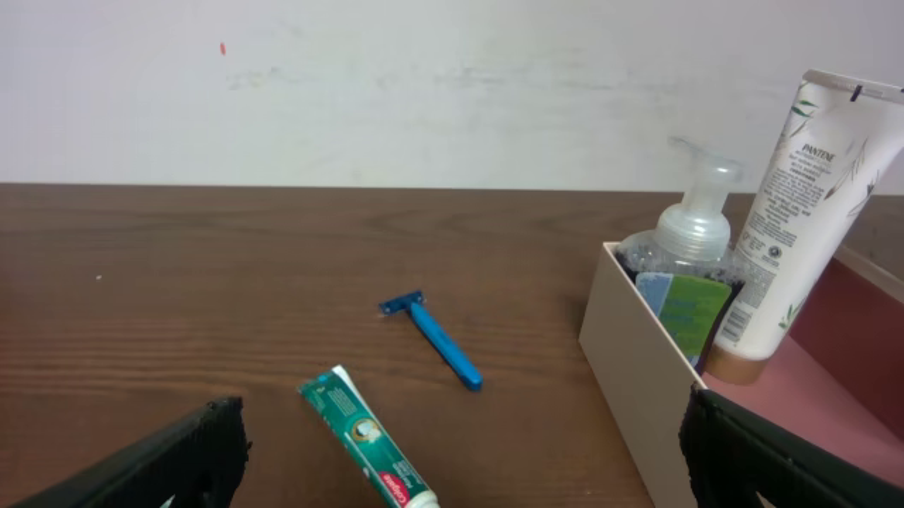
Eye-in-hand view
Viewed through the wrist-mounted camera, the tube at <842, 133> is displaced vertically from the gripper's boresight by 2.2 centimetres up.
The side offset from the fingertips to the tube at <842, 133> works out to 21.7 centimetres to the right.
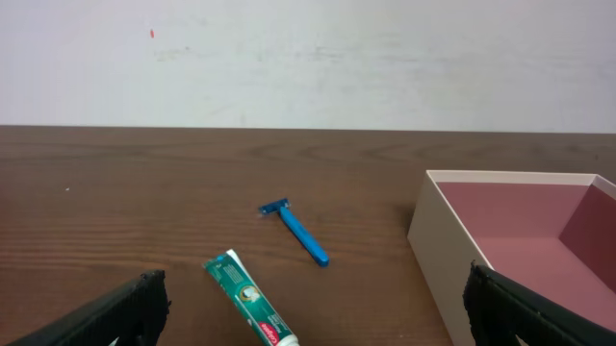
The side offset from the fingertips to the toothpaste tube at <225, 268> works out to 8.0 centimetres to the left.
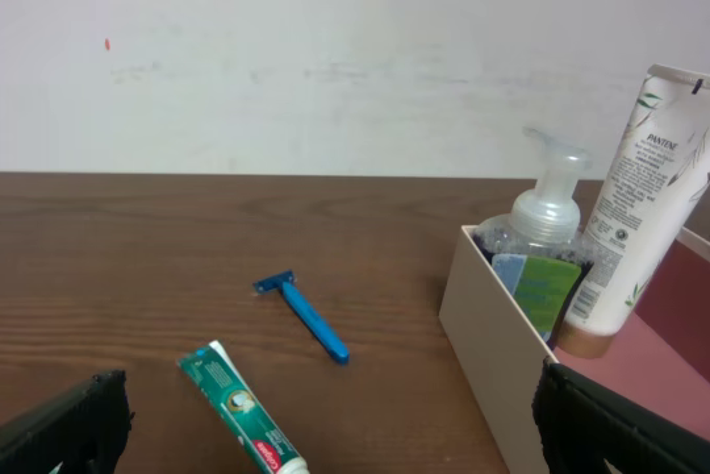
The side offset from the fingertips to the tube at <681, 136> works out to 21.6 centimetres to the right.
